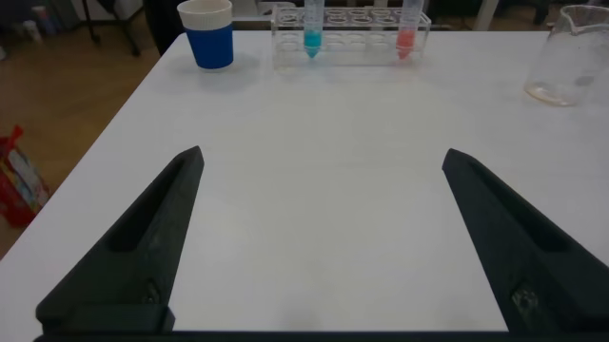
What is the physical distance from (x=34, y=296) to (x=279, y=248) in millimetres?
186

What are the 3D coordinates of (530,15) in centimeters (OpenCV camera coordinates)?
(219.4, -146.6, 288.5)

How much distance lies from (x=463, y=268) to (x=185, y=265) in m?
0.223

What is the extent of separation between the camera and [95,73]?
6.746 feet

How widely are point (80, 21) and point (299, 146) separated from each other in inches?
132.45

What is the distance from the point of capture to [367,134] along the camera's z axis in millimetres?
371

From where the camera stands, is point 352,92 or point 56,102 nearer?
point 352,92

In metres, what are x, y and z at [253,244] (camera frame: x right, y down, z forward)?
(-0.039, 0.063, 0.260)

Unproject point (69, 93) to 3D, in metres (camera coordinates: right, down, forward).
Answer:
(-1.408, -0.469, 1.866)

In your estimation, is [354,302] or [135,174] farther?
[135,174]

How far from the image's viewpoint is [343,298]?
0.227 metres

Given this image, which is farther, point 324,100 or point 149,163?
point 324,100

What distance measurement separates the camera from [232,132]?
1.225 feet

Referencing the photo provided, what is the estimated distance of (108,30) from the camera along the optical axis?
2.623 meters

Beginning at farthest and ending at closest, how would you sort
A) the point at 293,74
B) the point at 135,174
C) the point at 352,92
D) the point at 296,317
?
1. the point at 293,74
2. the point at 352,92
3. the point at 135,174
4. the point at 296,317

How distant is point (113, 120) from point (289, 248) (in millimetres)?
296

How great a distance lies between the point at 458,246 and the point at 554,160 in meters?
0.184

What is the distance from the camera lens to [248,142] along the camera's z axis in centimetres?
35.9

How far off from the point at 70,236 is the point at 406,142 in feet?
1.150

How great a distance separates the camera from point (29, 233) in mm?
268

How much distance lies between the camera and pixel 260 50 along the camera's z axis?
0.548 m

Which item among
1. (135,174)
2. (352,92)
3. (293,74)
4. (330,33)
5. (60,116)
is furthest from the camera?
(60,116)

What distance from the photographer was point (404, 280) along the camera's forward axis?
0.237 metres
